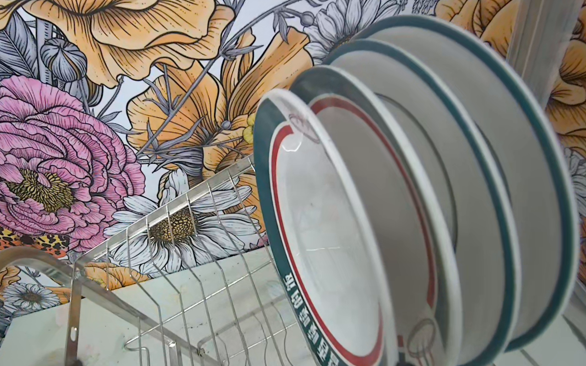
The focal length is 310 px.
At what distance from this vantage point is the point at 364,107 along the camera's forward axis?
0.14 meters

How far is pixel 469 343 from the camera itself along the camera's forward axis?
0.14 metres

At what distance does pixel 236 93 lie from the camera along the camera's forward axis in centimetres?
42.1

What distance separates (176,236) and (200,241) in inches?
1.93

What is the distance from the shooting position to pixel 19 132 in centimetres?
38.6

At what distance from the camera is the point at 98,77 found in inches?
14.44

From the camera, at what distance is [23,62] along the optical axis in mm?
336

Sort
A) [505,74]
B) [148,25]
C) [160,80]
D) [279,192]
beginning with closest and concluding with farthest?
1. [505,74]
2. [279,192]
3. [148,25]
4. [160,80]

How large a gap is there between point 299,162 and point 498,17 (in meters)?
0.38

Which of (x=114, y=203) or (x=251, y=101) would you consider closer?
(x=251, y=101)

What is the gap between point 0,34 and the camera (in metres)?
0.31

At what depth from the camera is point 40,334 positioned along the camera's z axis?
632 mm

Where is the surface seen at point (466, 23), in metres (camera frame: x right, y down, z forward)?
(0.202, -0.178, 0.431)

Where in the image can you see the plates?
(332,246)

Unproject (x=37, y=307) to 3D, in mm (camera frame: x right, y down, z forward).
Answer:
(-652, 297, 673)

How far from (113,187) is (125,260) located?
20.8 centimetres

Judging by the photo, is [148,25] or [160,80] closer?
[148,25]

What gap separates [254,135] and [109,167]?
350 mm
